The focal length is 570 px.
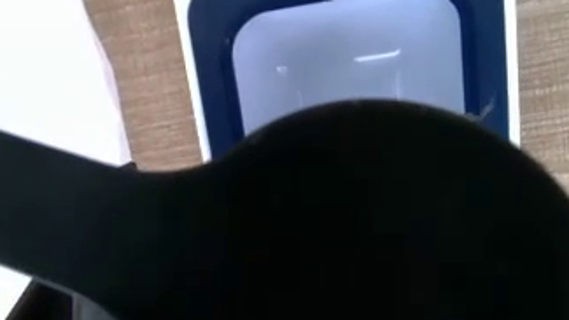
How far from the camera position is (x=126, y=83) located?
22.9 cm

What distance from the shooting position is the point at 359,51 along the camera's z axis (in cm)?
16.2

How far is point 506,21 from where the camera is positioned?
154 mm

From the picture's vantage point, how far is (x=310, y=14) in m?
0.16

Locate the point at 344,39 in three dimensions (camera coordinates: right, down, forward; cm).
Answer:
(1.6, -3.3, 16.1)

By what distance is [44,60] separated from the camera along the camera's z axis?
160mm

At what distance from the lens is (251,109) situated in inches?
6.55

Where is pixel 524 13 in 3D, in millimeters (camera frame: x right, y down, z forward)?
(85, -52, 214)

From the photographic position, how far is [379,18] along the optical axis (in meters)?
0.16

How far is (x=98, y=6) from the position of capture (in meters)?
0.23

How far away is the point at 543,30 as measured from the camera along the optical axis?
0.21 metres

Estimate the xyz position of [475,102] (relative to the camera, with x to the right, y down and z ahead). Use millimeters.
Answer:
(52, -16, 162)
